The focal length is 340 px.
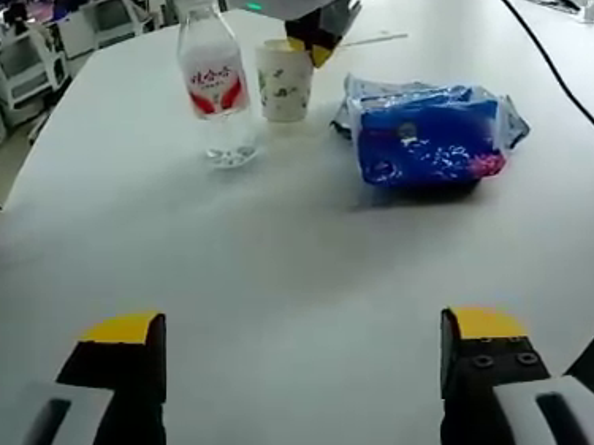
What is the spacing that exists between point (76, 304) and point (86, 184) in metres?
0.171

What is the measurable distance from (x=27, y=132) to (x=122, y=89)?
282.4cm

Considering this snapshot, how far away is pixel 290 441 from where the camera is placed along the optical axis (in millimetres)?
157

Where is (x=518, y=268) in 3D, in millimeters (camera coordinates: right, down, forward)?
(161, 40, 205)

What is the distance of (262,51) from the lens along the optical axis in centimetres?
31.0

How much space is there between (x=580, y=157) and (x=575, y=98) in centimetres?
17.1

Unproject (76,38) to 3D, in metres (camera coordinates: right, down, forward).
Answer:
(-3.266, -2.499, 3.533)

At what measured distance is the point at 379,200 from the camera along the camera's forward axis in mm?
272

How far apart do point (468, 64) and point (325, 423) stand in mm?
535

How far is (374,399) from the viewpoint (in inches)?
6.59

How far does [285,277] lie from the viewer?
0.762 feet

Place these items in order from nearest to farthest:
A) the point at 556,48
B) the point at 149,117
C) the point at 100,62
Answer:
the point at 149,117 → the point at 556,48 → the point at 100,62

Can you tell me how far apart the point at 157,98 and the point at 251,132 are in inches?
10.23

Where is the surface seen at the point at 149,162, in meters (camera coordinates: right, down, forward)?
(-0.168, -0.064, 0.351)

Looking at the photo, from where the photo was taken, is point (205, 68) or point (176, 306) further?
point (205, 68)

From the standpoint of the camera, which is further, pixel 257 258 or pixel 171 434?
pixel 257 258

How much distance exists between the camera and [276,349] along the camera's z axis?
0.646ft

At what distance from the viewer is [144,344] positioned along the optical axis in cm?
9.0

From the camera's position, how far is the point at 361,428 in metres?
0.157

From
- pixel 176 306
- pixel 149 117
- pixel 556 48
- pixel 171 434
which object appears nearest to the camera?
pixel 171 434

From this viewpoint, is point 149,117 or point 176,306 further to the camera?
point 149,117

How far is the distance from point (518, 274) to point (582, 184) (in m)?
0.151

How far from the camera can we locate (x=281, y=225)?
267mm
